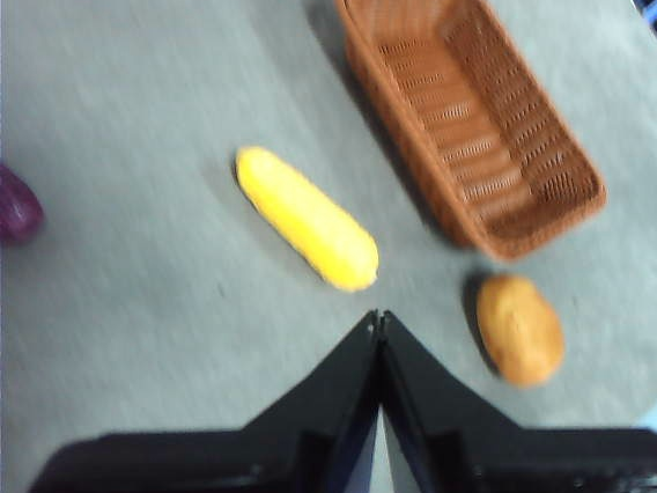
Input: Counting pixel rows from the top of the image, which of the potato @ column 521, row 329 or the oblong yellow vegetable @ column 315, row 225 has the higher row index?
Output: the potato
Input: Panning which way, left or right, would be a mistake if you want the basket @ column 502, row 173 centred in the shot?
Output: left
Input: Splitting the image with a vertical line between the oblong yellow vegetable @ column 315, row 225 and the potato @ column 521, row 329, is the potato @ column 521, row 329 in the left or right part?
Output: right
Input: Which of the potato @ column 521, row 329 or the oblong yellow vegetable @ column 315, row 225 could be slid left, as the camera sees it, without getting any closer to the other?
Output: the oblong yellow vegetable
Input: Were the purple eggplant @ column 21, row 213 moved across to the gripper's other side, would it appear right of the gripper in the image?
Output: yes
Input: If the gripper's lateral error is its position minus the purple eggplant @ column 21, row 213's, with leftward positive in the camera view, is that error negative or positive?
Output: negative
